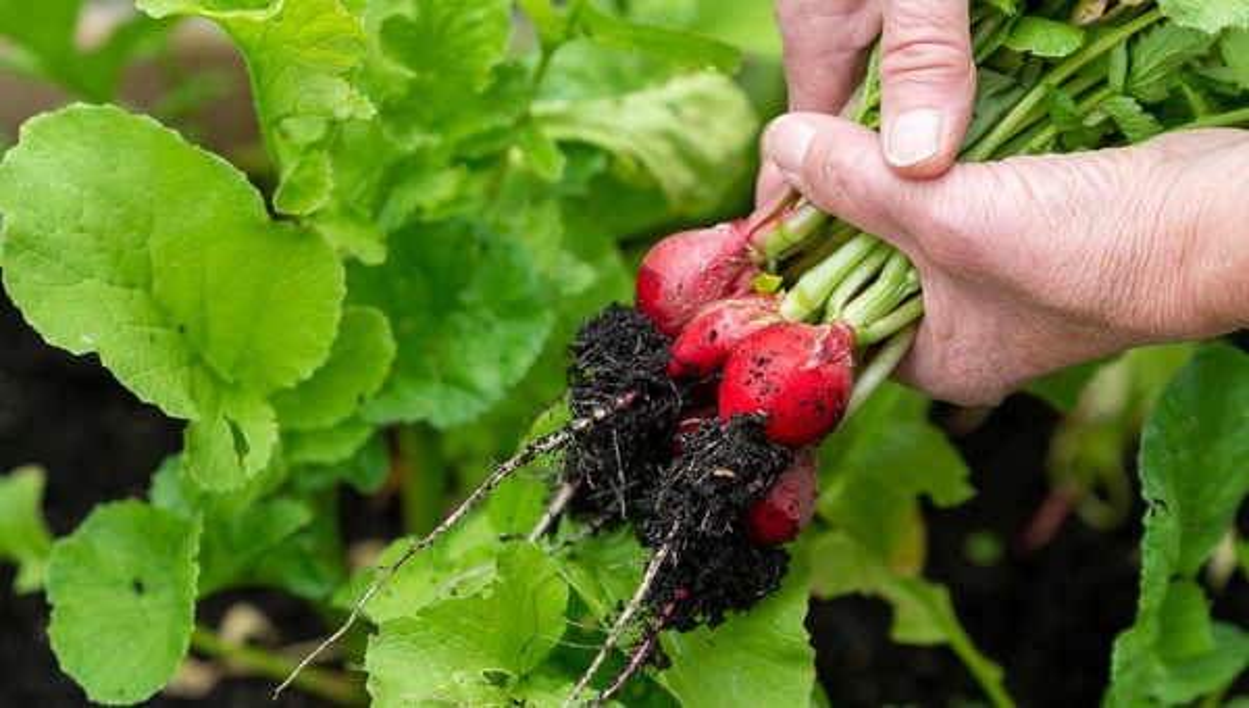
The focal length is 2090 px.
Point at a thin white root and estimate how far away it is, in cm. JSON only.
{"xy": [456, 515], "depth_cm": 46.9}
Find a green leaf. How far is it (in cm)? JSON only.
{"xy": [667, 134], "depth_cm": 63.1}
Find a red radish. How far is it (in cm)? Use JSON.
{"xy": [792, 380], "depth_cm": 45.9}
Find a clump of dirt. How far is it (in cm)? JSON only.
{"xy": [629, 407], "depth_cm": 47.7}
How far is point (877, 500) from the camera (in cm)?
60.6
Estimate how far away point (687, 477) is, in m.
0.46
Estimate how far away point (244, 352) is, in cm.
51.4
